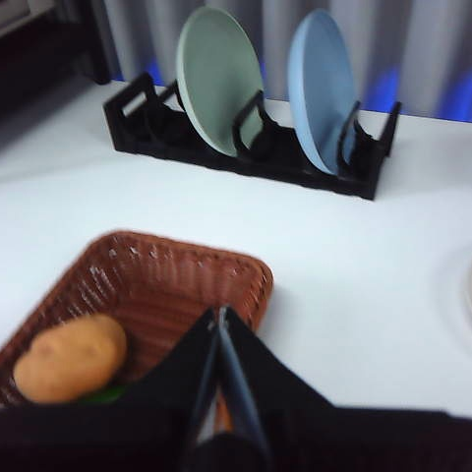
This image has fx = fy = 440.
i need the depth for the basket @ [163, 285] roughly 46.6 centimetres
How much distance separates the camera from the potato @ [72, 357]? roughly 34.7 centimetres
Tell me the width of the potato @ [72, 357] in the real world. roughly 5.9 centimetres
